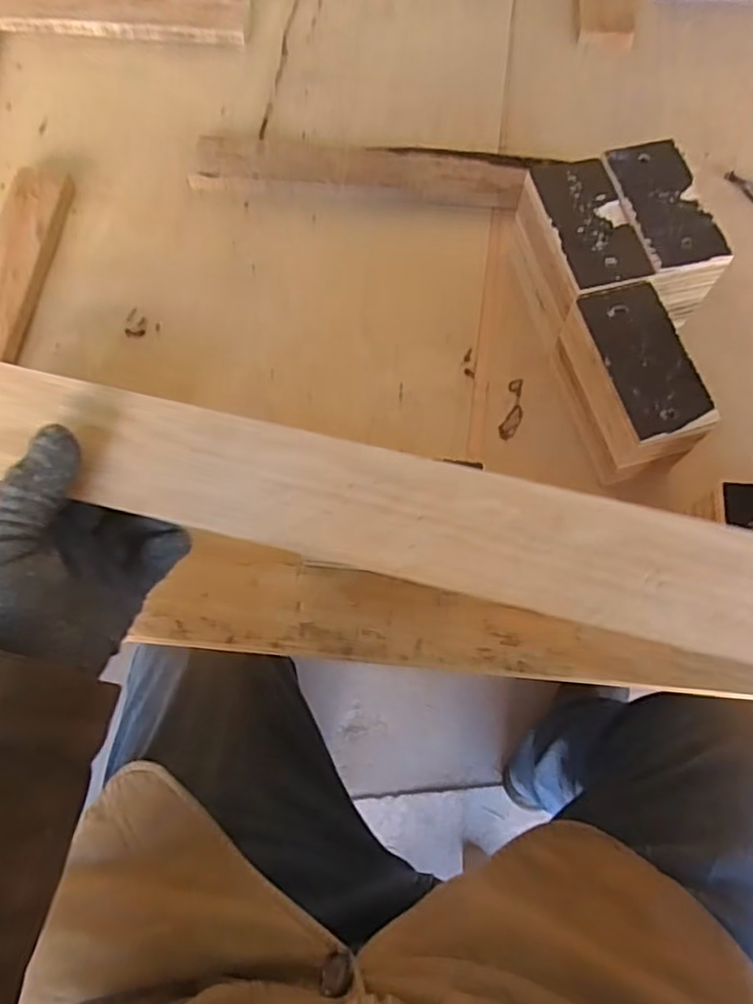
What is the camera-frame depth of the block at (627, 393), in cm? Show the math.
Edge pixels: (597, 290), (663, 460)
True span across the line of sight ≈ 13.6 cm
Span in the image = √((663 − 597)² + (460 − 290)²) = 182 px
Focal length ≈ 650 px
Distance = focal length × true span ÷ span in the image = 650 × 13.6 ÷ 182 = 48.6 cm
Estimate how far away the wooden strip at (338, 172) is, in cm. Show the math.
Edge pixels: (194, 159), (523, 185)
True span across the line of sight ≈ 30.8 cm
Span in the image = √((523 − 194)² + (185 − 159)²) = 330 px
Distance = focal length × true span ÷ span in the image = 650 × 30.8 ÷ 330 = 60.7 cm
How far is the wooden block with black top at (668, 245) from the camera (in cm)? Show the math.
Edge pixels: (608, 150), (692, 312)
True span across the line of sight ≈ 14.8 cm
Span in the image = √((692 − 608)² + (312 − 150)²) = 182 px
Distance = focal length × true span ÷ span in the image = 650 × 14.8 ÷ 182 = 52.9 cm
